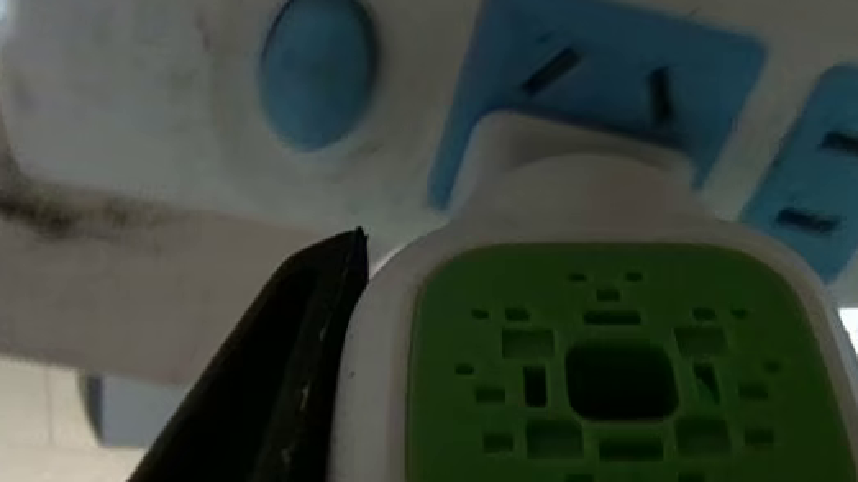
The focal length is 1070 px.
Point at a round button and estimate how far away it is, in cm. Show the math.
Pixel: (317, 66)
Endpoints: (258, 68), (378, 68)
Apparent span = 378 - 258 = 120 px
Physical span: about 1.4 cm
Distance = focal length * physical span / apparent span = 1070 * 1.4 / 120 = 12.5 cm
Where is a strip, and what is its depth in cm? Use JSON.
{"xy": [173, 40], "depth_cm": 12.7}
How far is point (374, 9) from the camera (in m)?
0.127
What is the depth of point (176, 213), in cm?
17.8
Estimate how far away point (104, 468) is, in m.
1.402
